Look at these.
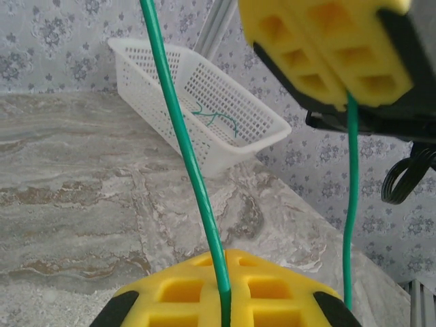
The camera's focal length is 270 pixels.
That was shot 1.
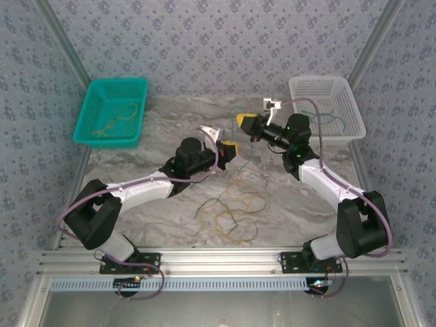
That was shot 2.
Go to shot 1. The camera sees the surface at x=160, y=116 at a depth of 19.1 inches.
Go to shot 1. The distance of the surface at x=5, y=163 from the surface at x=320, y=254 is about 19.8 inches.
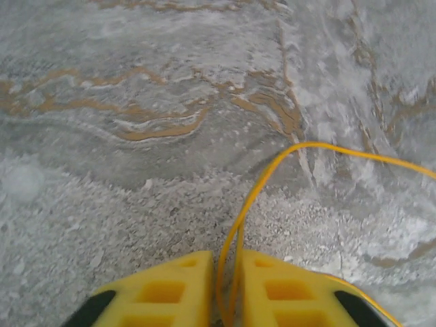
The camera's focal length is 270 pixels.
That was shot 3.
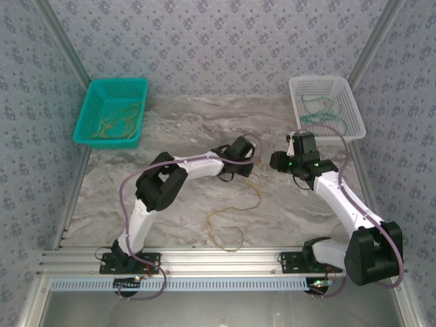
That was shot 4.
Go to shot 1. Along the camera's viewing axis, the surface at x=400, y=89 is 2.7 inches out.
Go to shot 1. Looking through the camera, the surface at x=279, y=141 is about 26.6 inches away.
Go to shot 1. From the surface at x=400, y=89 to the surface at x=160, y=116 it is 17.7 inches.
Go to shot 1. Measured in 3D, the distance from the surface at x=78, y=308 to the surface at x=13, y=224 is 4.6 inches.
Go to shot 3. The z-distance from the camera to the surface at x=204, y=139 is 3.9 inches.
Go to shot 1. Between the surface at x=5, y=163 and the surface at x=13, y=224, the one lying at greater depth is the surface at x=5, y=163.
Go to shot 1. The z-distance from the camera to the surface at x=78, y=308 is 10.0 inches.
